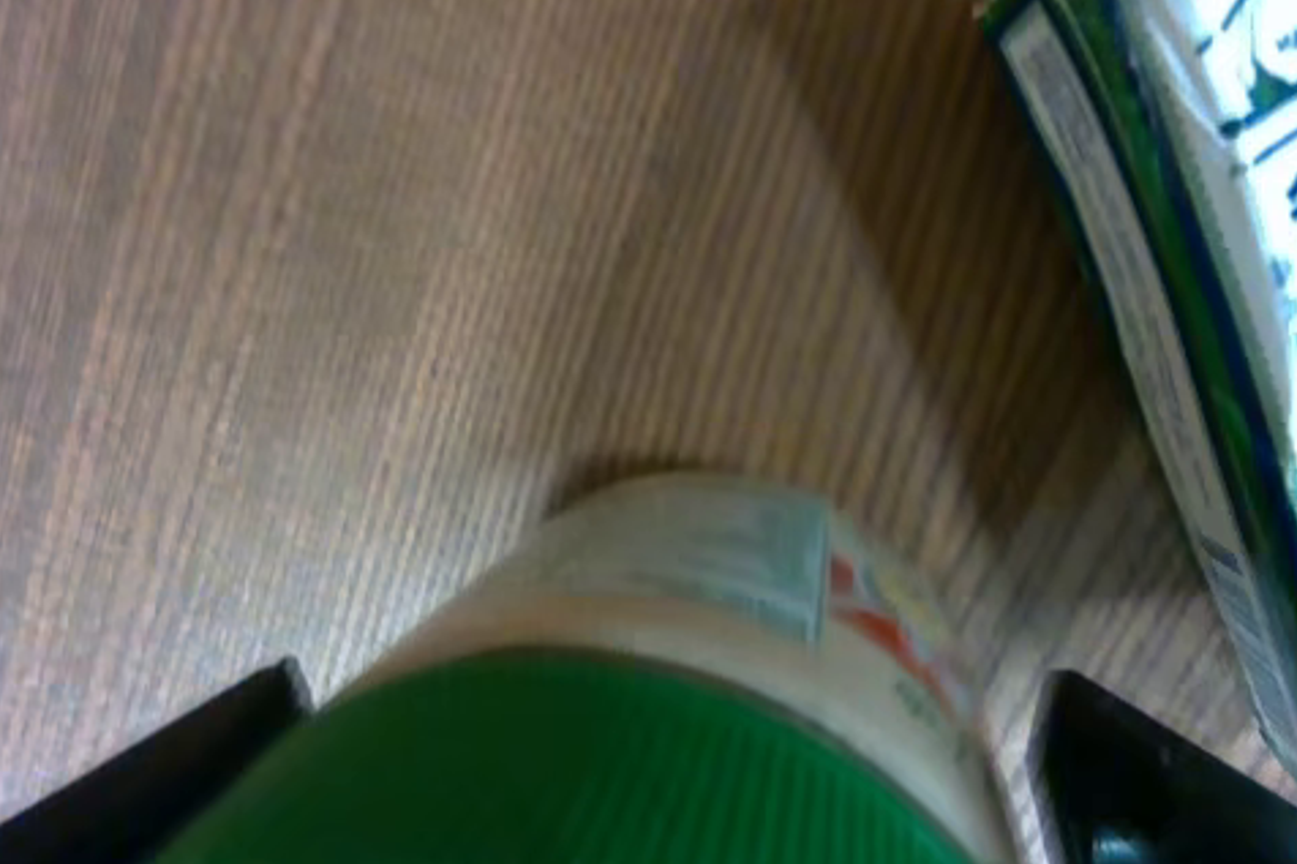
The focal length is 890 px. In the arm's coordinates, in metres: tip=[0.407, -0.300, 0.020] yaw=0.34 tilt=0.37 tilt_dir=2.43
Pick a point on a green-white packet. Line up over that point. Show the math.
Green-white packet: at (1219, 36)
Where the gripper would land: (708, 617)
Offset right in the image: about 0.048 m
Offset up in the image: about 0.066 m
Image right, in the arm's axes = (cos(yaw), sin(yaw)) = (cos(0.34), sin(0.34)) = (0.943, 0.333)
Image up, in the arm's axes = (-sin(yaw), cos(yaw)) = (-0.333, 0.943)
Move = offset right * image right + offset up * image up = 0.048 * (0.943, 0.333) + 0.066 * (-0.333, 0.943) = (0.023, 0.078) m
Target = tip + move = (0.407, -0.300) + (0.023, 0.078) = (0.430, -0.222) m
Distance to move = sqrt(0.023^2 + 0.078^2) = 0.081 m
Already lined up (within 0.02 m)? 0.081 >= 0.02, so no
